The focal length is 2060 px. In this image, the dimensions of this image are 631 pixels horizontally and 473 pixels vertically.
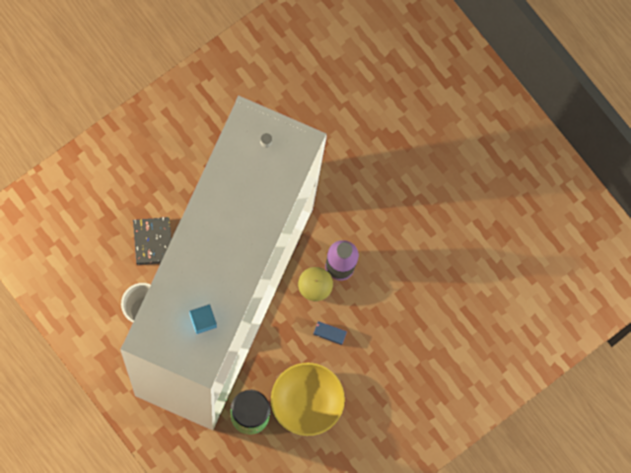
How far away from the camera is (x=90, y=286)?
404.2 centimetres

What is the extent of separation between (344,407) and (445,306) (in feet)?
0.926

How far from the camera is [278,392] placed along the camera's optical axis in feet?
13.105

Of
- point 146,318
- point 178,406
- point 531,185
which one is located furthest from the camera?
point 531,185

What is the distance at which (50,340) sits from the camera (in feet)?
13.177

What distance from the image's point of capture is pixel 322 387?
13.170ft

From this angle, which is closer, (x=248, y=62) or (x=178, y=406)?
(x=178, y=406)

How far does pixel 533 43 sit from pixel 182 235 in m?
0.872

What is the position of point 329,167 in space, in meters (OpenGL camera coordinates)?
(0.028, 0.139, -4.113)

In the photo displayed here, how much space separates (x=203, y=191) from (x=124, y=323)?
62.1cm

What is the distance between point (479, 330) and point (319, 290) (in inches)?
12.96

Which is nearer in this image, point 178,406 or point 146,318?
point 146,318

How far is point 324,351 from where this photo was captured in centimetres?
403.5

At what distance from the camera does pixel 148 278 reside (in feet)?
13.288

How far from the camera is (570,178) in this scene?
4.130m

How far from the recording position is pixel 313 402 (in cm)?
400.9

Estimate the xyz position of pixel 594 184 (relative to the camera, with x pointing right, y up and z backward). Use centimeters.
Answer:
(55.7, 10.4, -412.9)
